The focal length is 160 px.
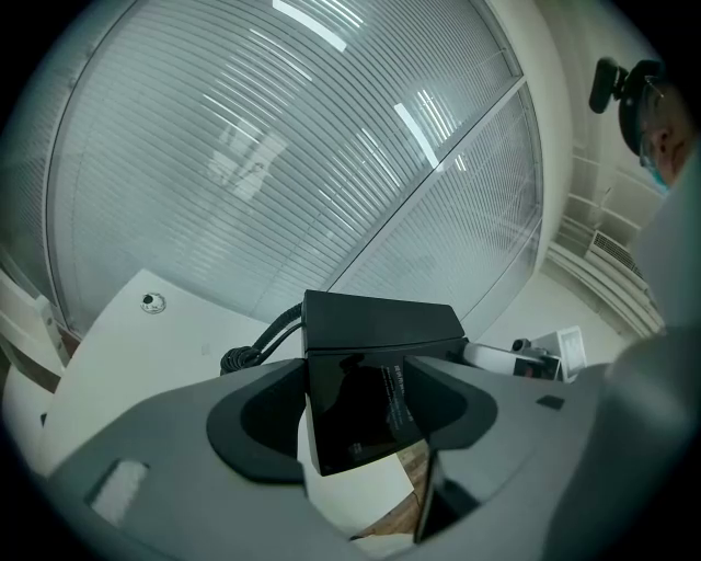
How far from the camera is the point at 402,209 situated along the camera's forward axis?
0.464m

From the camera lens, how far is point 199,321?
0.325 metres

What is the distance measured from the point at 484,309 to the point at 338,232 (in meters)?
1.515

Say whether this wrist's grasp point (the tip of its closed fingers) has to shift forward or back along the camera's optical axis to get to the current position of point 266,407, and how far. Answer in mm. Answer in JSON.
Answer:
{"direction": "back", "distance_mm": 54}

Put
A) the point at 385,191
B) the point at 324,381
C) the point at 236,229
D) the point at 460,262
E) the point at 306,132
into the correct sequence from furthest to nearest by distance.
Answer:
the point at 460,262, the point at 385,191, the point at 236,229, the point at 306,132, the point at 324,381

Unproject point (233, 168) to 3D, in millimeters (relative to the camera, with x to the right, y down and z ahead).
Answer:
(-270, -256, 289)

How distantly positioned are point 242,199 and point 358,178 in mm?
302

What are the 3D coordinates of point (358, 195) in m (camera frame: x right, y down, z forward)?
(0.020, -0.235, 0.432)

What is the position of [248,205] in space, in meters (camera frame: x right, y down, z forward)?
(-0.255, -0.183, 0.349)

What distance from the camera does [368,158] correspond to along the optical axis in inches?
14.90

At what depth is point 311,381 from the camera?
0.293 feet

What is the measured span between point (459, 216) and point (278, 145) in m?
0.671

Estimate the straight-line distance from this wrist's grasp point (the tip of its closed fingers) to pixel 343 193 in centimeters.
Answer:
42.1

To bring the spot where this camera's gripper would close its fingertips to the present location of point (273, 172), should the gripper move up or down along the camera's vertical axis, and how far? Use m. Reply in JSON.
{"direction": "up", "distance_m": 0.307}

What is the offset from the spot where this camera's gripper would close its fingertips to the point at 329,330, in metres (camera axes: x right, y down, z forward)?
(-0.023, -0.018, 0.001)

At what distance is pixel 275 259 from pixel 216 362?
309 mm

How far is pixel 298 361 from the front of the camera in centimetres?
9.4

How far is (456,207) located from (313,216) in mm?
537

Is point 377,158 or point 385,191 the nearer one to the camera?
point 377,158

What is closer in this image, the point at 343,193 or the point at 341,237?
the point at 343,193

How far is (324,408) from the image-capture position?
8.2 cm

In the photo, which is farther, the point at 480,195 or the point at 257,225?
the point at 480,195

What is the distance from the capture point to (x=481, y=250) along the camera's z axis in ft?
2.484

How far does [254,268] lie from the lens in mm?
444

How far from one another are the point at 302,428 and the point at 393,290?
1.900ft

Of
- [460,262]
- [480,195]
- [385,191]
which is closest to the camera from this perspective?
[385,191]

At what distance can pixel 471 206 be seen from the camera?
57.3 cm
